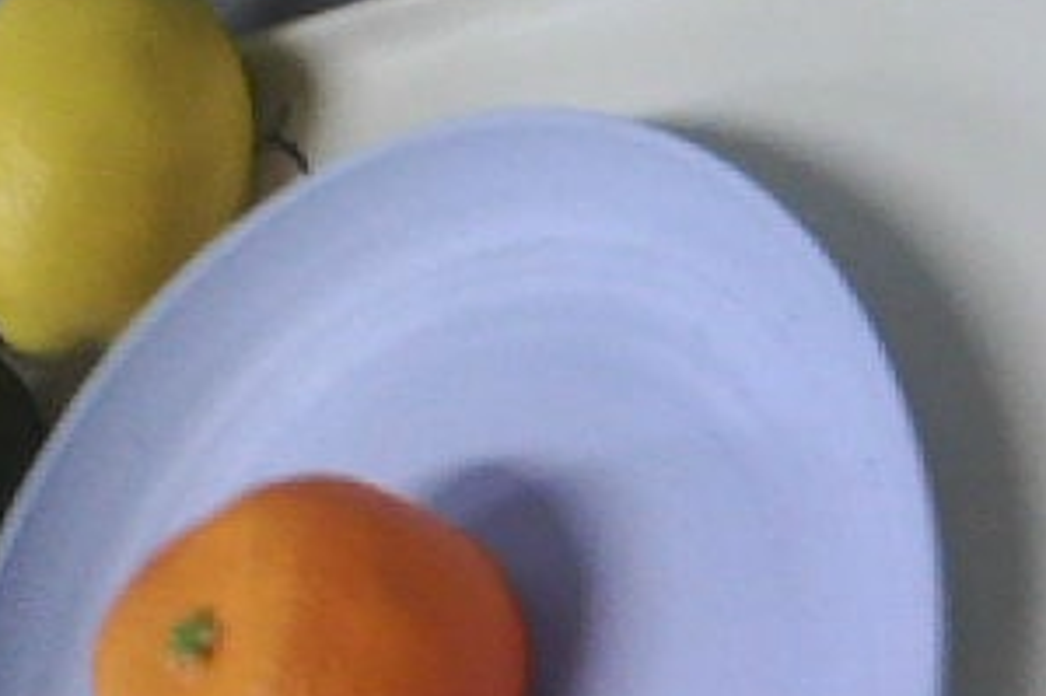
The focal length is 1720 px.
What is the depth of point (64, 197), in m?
0.34
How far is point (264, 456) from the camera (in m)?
0.36
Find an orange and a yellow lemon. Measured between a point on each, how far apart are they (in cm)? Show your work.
Orange: pixel (313, 659), depth ≈ 25.5 cm
Yellow lemon: pixel (89, 134), depth ≈ 34.1 cm
Difference in the image plane ≈ 11.9 cm
Depth difference = 34.1 - 25.5 = 8.6 cm
Straight-line distance = √(difference in the image plane² + depth difference²) = √(11.9² + 8.6²) = 14.7 cm
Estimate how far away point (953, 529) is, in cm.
27.0
